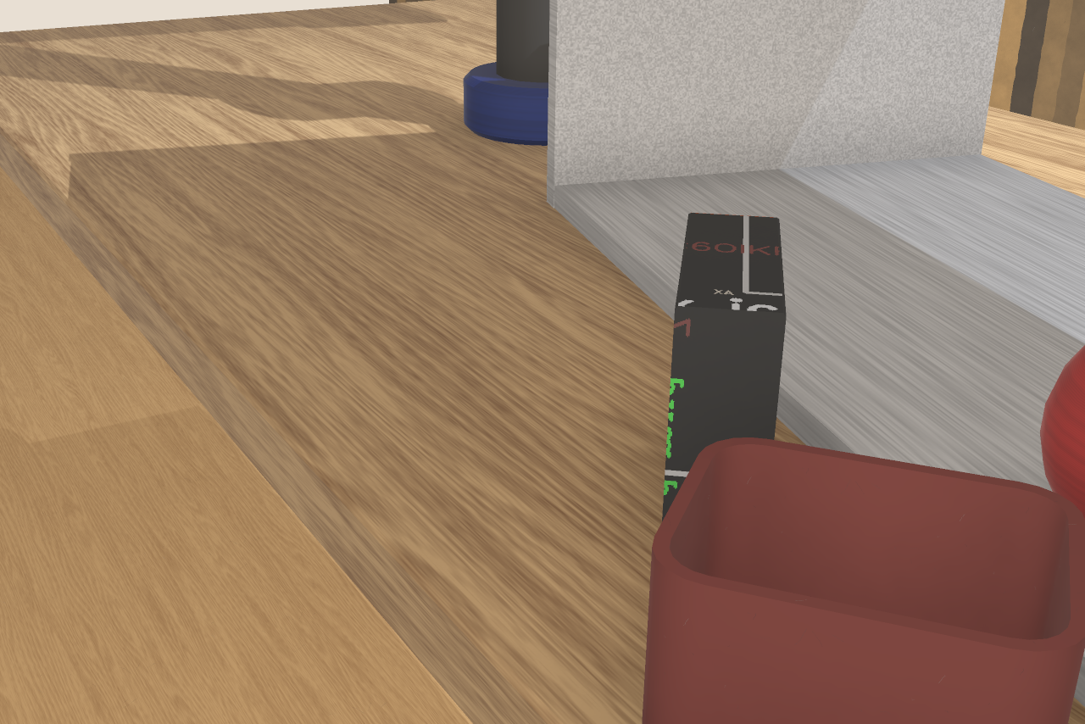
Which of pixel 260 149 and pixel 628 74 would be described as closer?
pixel 628 74

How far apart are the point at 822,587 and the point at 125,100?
2.296 feet

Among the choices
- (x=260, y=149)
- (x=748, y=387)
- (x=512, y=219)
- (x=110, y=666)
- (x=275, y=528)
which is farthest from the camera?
(x=275, y=528)

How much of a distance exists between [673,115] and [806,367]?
9.84 inches

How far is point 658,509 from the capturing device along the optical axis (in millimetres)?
393

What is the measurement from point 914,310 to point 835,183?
7.15 inches

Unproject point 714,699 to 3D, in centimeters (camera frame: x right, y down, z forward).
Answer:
(3.7, 7.3, 27.8)

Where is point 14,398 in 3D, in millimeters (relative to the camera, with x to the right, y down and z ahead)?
(-1070, 75, 2619)

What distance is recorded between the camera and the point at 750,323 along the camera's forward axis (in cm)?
33.8

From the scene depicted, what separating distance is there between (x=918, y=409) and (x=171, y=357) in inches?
12.01

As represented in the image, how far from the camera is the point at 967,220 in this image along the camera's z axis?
624mm

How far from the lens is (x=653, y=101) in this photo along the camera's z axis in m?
0.667

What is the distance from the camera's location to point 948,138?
729mm

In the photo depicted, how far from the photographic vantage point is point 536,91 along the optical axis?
2.548 feet

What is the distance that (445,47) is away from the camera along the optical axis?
1087mm

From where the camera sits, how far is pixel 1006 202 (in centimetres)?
65.3

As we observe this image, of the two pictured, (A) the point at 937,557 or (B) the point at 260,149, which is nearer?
(A) the point at 937,557
